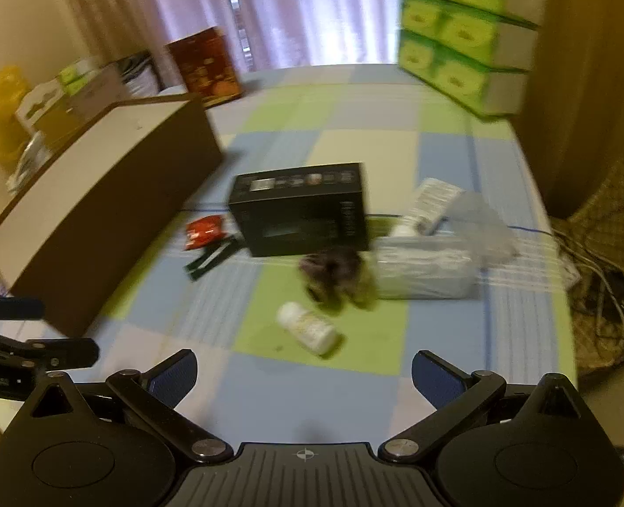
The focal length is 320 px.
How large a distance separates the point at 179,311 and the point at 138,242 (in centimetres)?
11.8

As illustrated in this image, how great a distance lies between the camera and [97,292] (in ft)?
1.06

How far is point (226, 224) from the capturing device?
0.37 meters

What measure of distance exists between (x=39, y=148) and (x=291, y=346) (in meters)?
1.27

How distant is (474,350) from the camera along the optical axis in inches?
9.59

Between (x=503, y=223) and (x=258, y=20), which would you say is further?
(x=258, y=20)

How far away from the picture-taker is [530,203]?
327 mm

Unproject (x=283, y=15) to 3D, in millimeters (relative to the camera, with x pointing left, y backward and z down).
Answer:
(120, -1238, -1116)

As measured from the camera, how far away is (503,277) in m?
0.28

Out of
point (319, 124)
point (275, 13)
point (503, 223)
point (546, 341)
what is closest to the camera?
point (546, 341)

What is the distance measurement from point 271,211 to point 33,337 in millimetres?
383

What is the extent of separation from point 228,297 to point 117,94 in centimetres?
140.3

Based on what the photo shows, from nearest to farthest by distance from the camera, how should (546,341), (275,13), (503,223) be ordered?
(546,341)
(503,223)
(275,13)

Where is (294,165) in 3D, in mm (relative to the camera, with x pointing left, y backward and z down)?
(23, -433, -119)

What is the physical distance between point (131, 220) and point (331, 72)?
19.84 inches

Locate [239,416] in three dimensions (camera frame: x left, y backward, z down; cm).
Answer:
(5.9, -24.1, 13.3)

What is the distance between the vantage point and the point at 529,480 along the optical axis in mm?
38

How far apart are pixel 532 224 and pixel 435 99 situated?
0.29 m

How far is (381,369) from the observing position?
0.818ft

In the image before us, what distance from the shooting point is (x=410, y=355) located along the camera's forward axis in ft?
0.83

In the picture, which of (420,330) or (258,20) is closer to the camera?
(420,330)

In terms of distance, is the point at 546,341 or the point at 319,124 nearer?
the point at 546,341

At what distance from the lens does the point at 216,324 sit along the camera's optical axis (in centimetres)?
30.0
